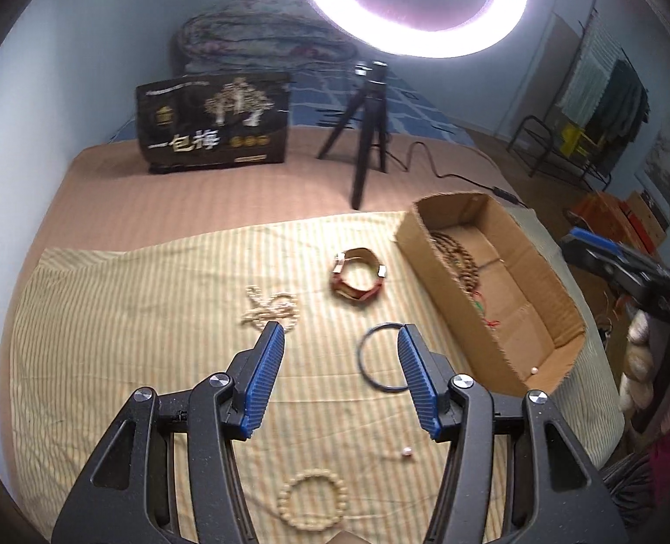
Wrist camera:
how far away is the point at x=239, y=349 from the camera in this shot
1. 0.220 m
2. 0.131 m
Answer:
1. 0.220 m
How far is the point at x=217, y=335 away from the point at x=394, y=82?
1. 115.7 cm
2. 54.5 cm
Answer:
1. 115.7 cm
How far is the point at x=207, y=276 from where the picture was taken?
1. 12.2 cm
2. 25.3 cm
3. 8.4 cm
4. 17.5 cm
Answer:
2. 25.3 cm
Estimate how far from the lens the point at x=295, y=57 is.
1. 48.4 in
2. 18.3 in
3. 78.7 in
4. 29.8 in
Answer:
4. 29.8 in
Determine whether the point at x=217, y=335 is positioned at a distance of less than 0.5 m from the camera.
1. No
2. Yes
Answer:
2. Yes
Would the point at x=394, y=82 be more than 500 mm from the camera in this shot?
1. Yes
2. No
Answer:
1. Yes
